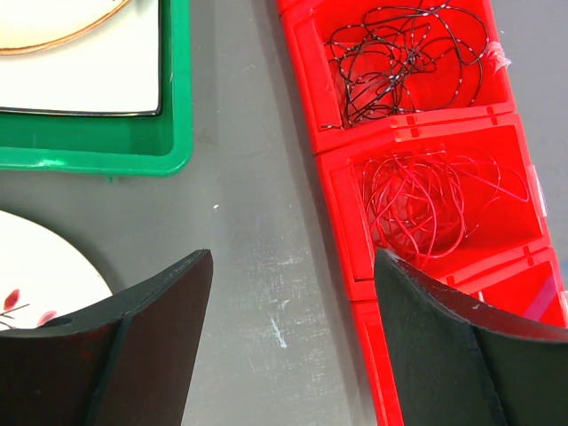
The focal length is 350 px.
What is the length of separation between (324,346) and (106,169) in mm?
217

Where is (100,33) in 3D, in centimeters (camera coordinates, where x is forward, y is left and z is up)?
(24.0, 13.2, 12.6)

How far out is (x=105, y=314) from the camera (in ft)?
0.263

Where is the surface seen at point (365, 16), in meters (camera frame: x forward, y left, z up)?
(0.295, -0.066, 0.169)

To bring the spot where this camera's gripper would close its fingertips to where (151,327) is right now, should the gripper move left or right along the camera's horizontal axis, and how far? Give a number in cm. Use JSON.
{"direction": "left", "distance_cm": 3.6}

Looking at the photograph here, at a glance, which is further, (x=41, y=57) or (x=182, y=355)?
(x=41, y=57)

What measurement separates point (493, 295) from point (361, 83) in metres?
0.245

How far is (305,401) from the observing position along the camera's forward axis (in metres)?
0.283

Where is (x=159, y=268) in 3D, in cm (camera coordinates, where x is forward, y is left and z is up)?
(25.4, 9.5, -4.0)

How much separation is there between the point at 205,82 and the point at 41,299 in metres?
0.196

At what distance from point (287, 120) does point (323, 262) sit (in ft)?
0.423

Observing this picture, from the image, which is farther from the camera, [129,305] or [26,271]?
[26,271]

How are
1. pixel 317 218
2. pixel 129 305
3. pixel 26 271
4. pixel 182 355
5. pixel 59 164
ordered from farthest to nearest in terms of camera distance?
pixel 317 218 → pixel 26 271 → pixel 59 164 → pixel 182 355 → pixel 129 305

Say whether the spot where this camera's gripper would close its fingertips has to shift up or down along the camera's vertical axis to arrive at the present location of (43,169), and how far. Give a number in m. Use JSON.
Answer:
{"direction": "up", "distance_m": 0.043}

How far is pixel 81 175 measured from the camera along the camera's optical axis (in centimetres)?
24.2

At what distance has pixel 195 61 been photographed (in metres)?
0.282

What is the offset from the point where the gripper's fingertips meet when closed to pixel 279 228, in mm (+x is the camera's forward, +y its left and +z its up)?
(143, 9, 7)

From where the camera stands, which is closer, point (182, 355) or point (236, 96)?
point (182, 355)

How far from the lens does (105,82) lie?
236 millimetres

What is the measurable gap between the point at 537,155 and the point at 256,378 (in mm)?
421

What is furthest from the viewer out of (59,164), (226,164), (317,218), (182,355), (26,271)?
(317,218)

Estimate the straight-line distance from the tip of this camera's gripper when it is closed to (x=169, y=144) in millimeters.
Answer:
124

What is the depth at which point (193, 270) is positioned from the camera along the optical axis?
0.123m

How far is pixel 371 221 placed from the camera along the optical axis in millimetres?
321

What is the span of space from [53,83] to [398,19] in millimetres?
282

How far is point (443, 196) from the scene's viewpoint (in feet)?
1.129

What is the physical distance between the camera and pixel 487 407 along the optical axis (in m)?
0.065
